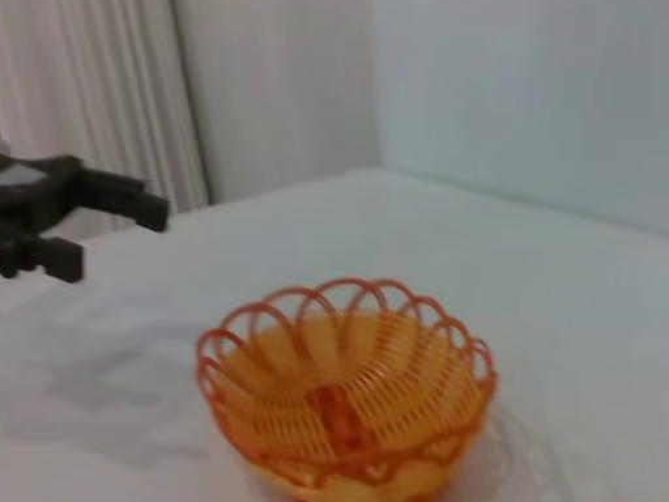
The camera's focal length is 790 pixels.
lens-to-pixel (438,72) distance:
84 centimeters
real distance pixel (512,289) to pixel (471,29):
33 centimeters
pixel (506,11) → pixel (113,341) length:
45 centimeters
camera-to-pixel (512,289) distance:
56 centimeters
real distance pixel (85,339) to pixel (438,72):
47 centimeters
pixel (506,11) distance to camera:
73 centimeters
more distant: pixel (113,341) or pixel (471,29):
Pixel (471,29)
